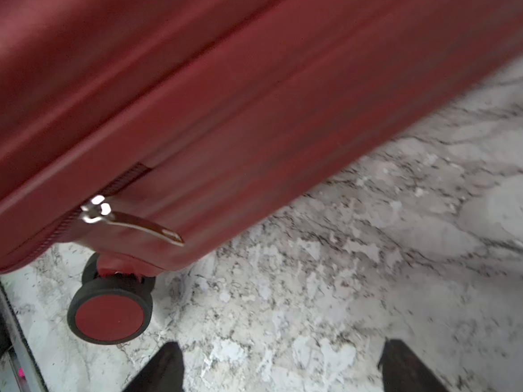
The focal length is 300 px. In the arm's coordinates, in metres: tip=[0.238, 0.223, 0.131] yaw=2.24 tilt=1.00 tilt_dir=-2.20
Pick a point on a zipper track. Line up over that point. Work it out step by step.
Zipper track: pixel (47, 242)
Going straight down, the gripper lands at: (345, 359)
Error right in the image: about -0.089 m
Error up in the image: about 0.039 m
Image right, in the arm's axes = (cos(yaw), sin(yaw)) = (cos(2.24), sin(2.24)) = (-0.620, 0.784)
Image up, in the arm's axes = (-sin(yaw), cos(yaw)) = (-0.784, -0.620)
Move = error right * image right + error up * image up = -0.089 * (-0.620, 0.784) + 0.039 * (-0.784, -0.620) = (0.025, -0.094) m
New position = tip + move = (0.238, 0.223) + (0.025, -0.094) = (0.263, 0.129) m
Distance to move = sqrt(0.025^2 + (-0.094)^2) = 0.097 m
Lined up to begin with (within 0.02 m)? 0.097 >= 0.02, so no
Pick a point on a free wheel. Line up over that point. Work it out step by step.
Free wheel: pixel (111, 311)
Going straight down, the gripper lands at: (345, 359)
Error right in the image: about -0.135 m
Error up in the image: about 0.024 m
Image right, in the arm's axes = (cos(yaw), sin(yaw)) = (cos(2.24), sin(2.24)) = (-0.620, 0.784)
Image up, in the arm's axes = (-sin(yaw), cos(yaw)) = (-0.784, -0.620)
Move = error right * image right + error up * image up = -0.135 * (-0.620, 0.784) + 0.024 * (-0.784, -0.620) = (0.065, -0.121) m
New position = tip + move = (0.238, 0.223) + (0.065, -0.121) = (0.303, 0.102) m
Distance to move = sqrt(0.065^2 + (-0.121)^2) = 0.137 m
Lined up to begin with (within 0.02 m)? 0.137 >= 0.02, so no
